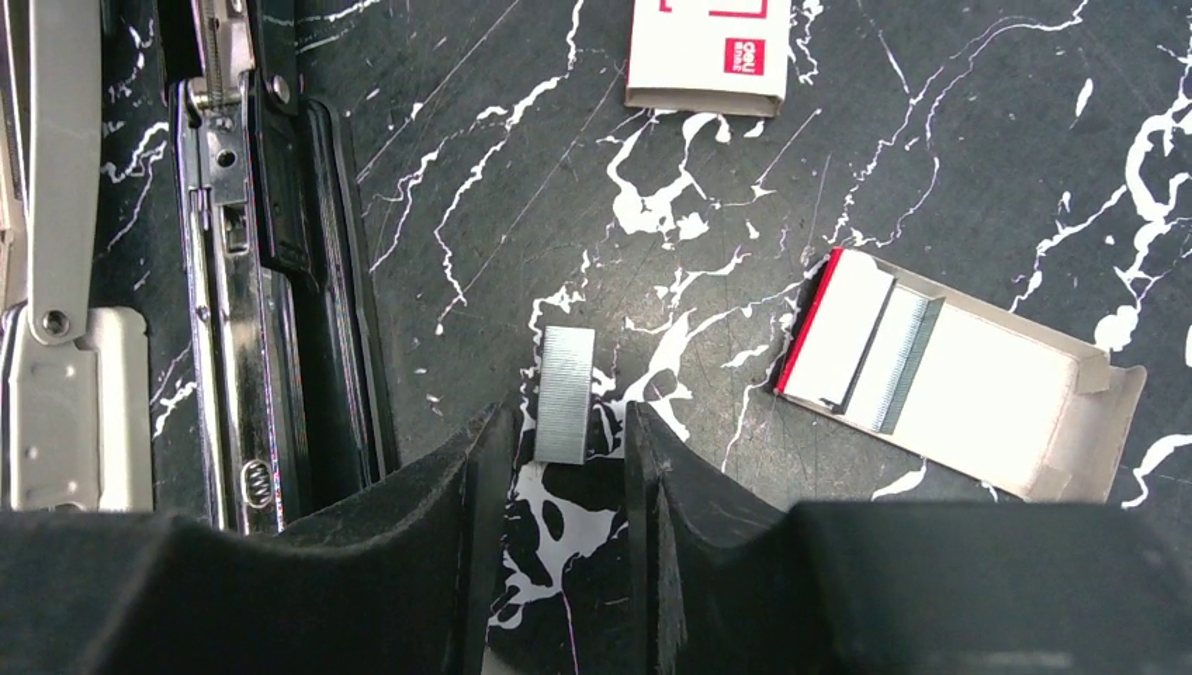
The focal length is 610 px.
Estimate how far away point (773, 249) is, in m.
0.156
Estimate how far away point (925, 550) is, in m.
0.033
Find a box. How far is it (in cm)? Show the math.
Pixel: (709, 48)
Opposite edges: (630, 49), (786, 59)
Span in the image = √((786 − 630)² + (59 − 49)²) = 156 px
Physical span ≈ 3.8 cm
Depth = focal length × physical span / span in the image = 610 × 3.8 / 156 = 14.9 cm
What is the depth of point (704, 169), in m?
0.158
